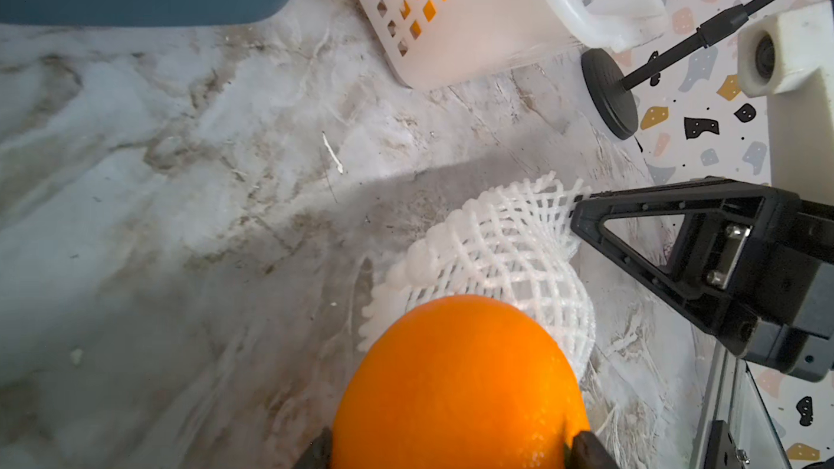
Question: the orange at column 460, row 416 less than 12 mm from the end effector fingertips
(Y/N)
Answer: N

